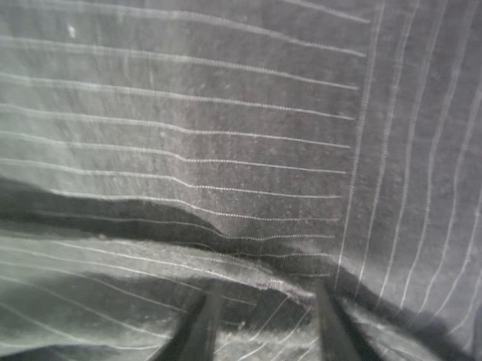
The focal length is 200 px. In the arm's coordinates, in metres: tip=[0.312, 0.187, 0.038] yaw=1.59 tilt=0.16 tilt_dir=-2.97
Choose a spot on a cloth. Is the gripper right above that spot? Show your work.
Cloth: at (270, 144)
Where the gripper would land: (261, 255)
Gap right in the picture ≈ 0.004 m
Gap up in the picture ≈ 0.060 m
Picture right, in the arm's axes = (cos(yaw), sin(yaw)) = (cos(1.59), sin(1.59)) = (-0.019, 1.000)
Picture up, in the arm's axes = (-sin(yaw), cos(yaw)) = (-1.000, -0.019)
Move = gap right × picture right + gap up × picture up = 0.004 × (-0.019, 1.000) + 0.060 × (-1.000, -0.019) = (-0.060, 0.003) m
Target = tip + move = (0.312, 0.187) + (-0.060, 0.003) = (0.252, 0.190) m
Length of the move = √((-0.060)² + 0.003²) = 0.060 m
Lined up (within 0.02 m)? 0.060 ≥ 0.02, so no
